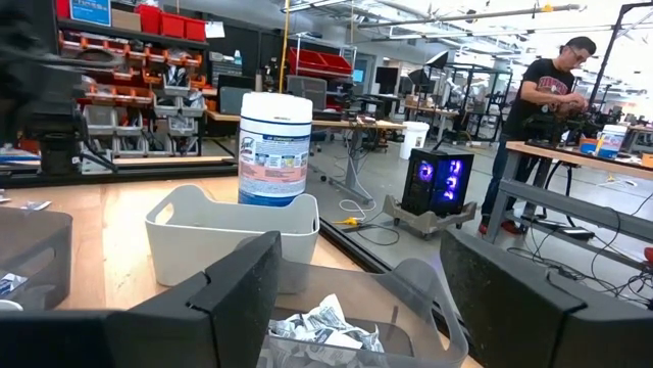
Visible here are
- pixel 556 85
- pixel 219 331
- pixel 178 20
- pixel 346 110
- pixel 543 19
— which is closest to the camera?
pixel 219 331

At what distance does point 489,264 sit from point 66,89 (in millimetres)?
521

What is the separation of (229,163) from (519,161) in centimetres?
213.5

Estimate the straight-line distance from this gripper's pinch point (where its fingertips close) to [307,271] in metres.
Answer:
0.291

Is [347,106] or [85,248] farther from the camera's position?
[347,106]

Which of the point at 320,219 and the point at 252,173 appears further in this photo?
the point at 320,219

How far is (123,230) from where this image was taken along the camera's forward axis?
1.642ft

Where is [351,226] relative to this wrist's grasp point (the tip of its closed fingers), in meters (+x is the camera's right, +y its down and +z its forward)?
(0.194, 0.330, 2.722)

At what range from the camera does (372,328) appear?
38.4 centimetres

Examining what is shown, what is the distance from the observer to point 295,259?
1.285ft

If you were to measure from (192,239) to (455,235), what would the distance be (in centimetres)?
33.7

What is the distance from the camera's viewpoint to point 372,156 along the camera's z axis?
512.0 centimetres

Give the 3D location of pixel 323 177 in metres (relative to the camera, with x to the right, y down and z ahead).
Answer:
(-0.041, -0.092, 3.765)

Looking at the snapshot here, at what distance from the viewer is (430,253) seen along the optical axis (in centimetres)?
254.9

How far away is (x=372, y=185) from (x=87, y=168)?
3.364 metres

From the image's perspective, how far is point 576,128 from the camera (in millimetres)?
2023

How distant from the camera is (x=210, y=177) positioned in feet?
2.651

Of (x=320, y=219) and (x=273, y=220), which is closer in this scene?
(x=273, y=220)

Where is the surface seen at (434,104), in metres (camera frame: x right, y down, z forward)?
(1.609, -1.216, 4.989)

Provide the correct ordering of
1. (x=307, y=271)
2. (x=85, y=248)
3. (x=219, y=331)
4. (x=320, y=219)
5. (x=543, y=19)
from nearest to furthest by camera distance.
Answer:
1. (x=219, y=331)
2. (x=307, y=271)
3. (x=85, y=248)
4. (x=320, y=219)
5. (x=543, y=19)

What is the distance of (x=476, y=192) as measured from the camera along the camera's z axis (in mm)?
3761

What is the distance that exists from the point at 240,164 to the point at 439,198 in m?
2.540

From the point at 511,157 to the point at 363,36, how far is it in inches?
149.88

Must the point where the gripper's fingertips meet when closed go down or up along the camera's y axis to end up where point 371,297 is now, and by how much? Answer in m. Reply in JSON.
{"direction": "down", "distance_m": 0.115}

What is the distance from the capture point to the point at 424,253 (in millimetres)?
2539

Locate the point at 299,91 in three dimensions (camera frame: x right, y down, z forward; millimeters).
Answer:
(-256, -856, 3022)

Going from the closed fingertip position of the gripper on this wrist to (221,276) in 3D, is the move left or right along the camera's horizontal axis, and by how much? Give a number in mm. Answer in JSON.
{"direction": "left", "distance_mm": 33}
